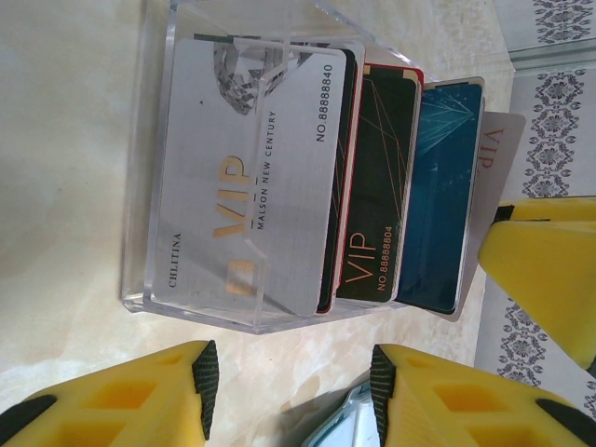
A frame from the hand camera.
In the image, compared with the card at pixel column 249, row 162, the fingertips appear lower.
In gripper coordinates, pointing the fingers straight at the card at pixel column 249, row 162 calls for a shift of 1.5 cm to the left and 3.8 cm up.
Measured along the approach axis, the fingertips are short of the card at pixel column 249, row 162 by 5.0 cm.
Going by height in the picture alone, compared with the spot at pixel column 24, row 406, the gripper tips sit higher.
